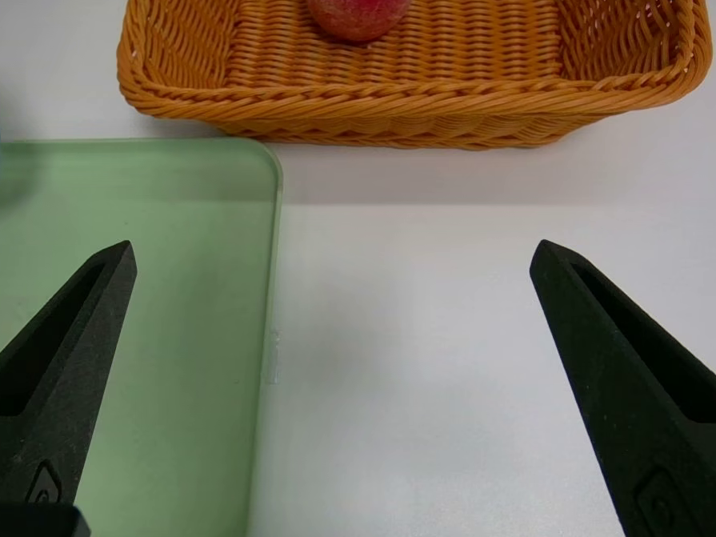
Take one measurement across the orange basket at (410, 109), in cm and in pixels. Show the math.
Real size ≈ 29.1 cm
Opposite edges: (117, 69), (709, 69)
Apparent size = 709 − 117 = 592 px
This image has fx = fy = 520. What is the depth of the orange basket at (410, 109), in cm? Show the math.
Distance from the camera = focal length × real size / apparent size = 520 × 29.1 / 592 = 25.6 cm
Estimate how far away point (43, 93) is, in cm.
40.0
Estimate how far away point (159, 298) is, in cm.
32.8
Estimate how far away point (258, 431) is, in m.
0.291
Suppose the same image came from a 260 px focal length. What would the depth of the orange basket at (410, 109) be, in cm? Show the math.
Distance from the camera = focal length × real size / apparent size = 260 × 29.1 / 592 = 12.8 cm
